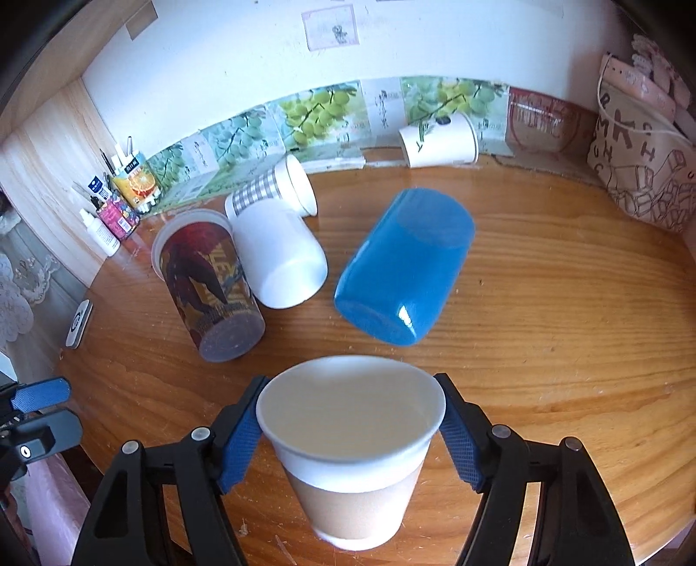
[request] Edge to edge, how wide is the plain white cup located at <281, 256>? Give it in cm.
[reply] 5.9 cm
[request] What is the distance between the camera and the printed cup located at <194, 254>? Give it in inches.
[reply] 7.1 in
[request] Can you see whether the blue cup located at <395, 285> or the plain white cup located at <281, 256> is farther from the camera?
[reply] the plain white cup
